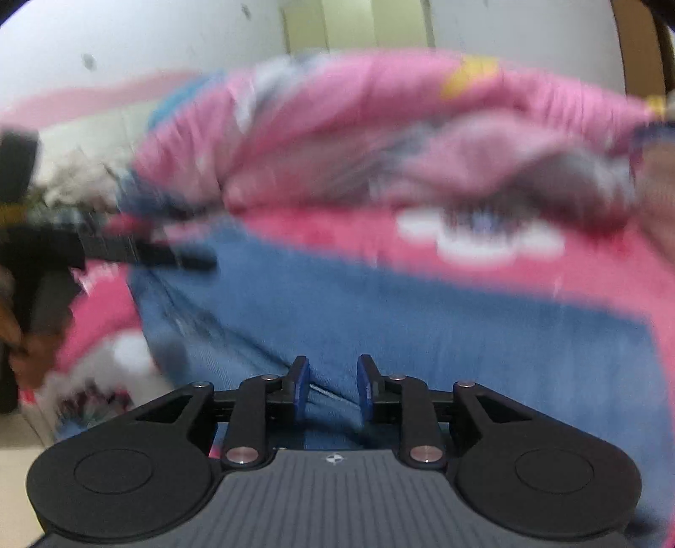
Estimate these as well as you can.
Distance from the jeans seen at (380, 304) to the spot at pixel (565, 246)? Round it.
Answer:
Close to 29 cm.
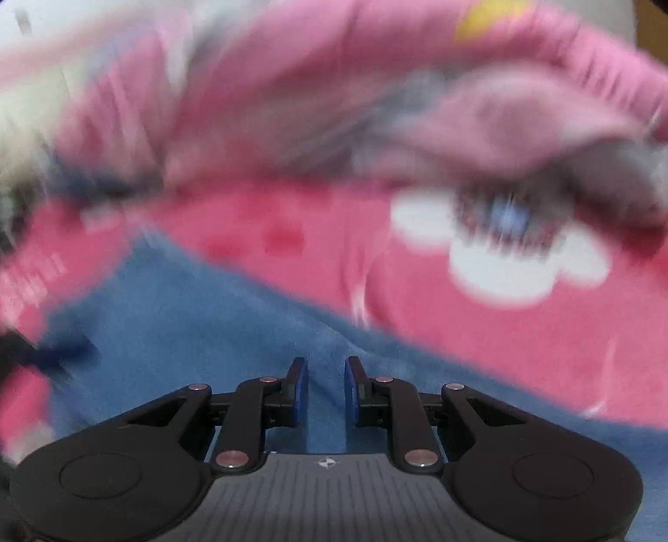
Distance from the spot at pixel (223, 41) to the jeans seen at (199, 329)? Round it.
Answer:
Close to 31 cm.
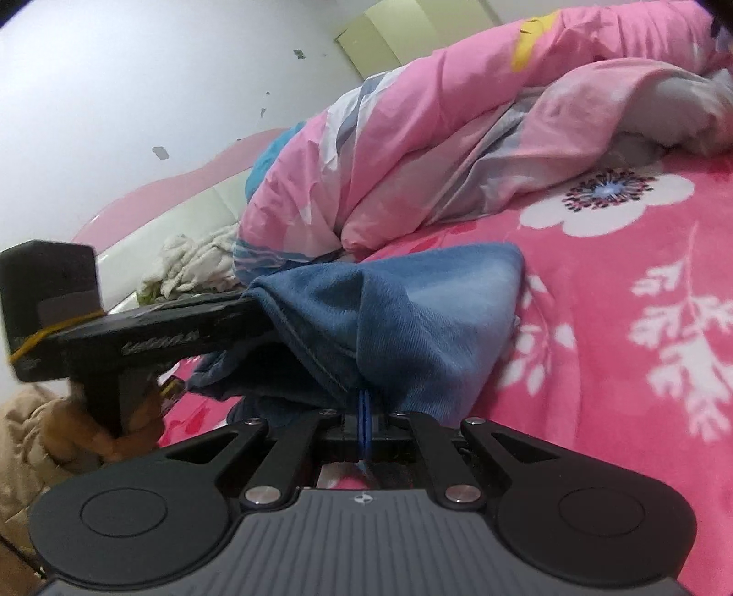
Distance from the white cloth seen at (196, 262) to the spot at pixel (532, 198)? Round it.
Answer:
Close to 89 cm.
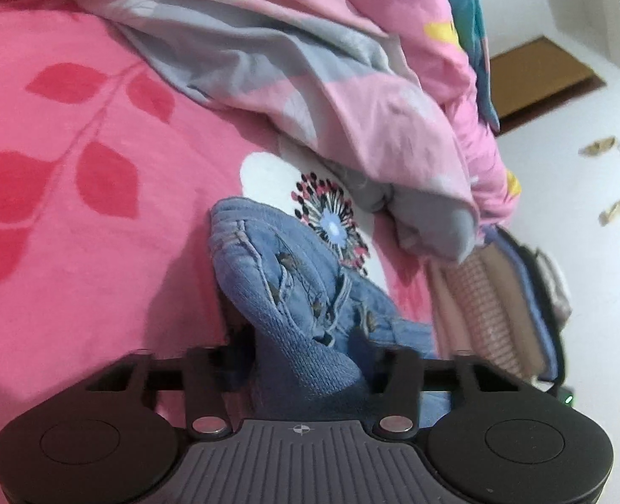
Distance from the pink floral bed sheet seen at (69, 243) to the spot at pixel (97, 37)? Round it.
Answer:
Close to 16 cm.
